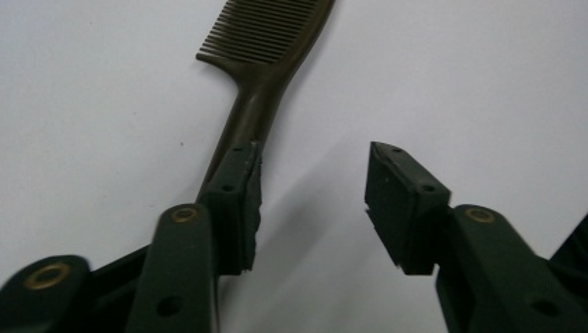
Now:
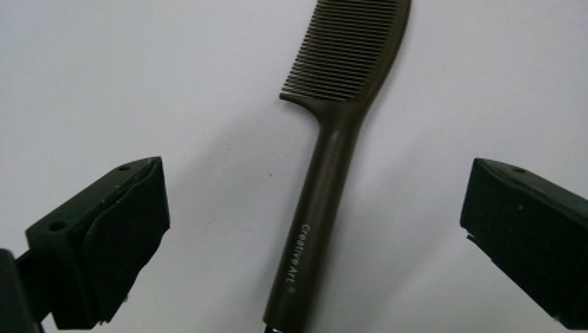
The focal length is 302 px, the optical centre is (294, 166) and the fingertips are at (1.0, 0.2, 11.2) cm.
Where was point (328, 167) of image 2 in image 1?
[243, 133]
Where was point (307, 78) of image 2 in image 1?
[227, 39]
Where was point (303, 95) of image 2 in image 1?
[221, 56]
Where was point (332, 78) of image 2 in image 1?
[255, 41]
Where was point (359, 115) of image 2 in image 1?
[281, 80]
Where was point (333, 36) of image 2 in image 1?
out of view
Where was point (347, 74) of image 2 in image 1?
[271, 37]
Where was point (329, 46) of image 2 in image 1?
[253, 6]
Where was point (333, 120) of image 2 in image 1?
[252, 82]
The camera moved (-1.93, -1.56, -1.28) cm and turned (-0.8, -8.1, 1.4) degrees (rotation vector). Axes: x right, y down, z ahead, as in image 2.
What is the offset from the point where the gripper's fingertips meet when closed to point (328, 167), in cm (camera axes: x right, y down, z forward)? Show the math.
Match in image 1: (243, 133)
Lens distortion: small
Without the rotation = (243, 133) rotated by (0.8, 8.1, -1.4) degrees = (285, 130)
Shift in x = 285 − 328 = -43 px
Pixels from centre = 285 − 294 = -9 px
Depth = (focal length × move right − pixels from centre × move ahead) ÷ shift = (302 × (-1.93) − (-9) × (-1.28)) ÷ (-43) = (-582.86 − 11.52) ÷ (-43) = -594.38 ÷ (-43) = 13.8 cm
Right of the camera = (x − centre x) × depth ÷ focal length = (328 − 294) × 13.8 ÷ 302 = 1.6 cm
Down from the camera = (y − centre y) × depth ÷ focal length = (167 − 166) × 13.8 ÷ 302 = 0.0 cm
Offset = (right, down, depth) − fingertips = (1.6, 0.0, 13.8) − (1.0, 0.2, 11.2) = (0.6, -0.2, 2.6) cm
Would the fingertips close on that exact spot? no
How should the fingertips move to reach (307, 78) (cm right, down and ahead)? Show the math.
Match in image 1: (227, 39)
Lens distortion: small
Without the rotation = (227, 39) rotated by (0.8, 8.1, -1.4) degrees = (267, 38)
Shift in x = 267 − 307 = -40 px
Pixels from centre = 267 − 294 = -27 px
Depth = (focal length × move right − pixels from centre × move ahead) ÷ shift = (302 × (-1.93) − (-27) × (-1.28)) ÷ (-40) = (-582.86 − 34.56) ÷ (-40) = -617.42 ÷ (-40) = 15.4 cm
Right of the camera = (x − centre x) × depth ÷ focal length = (307 − 294) × 15.4 ÷ 302 = 0.7 cm
Down from the camera = (y − centre y) × depth ÷ focal length = (78 − 166) × 15.4 ÷ 302 = -4.5 cm
Offset = (right, down, depth) − fingertips = (0.7, -4.5, 15.4) − (1.0, 0.2, 11.2) = (-0.3, -4.7, 4.2) cm
Would the fingertips close on that exact spot? no
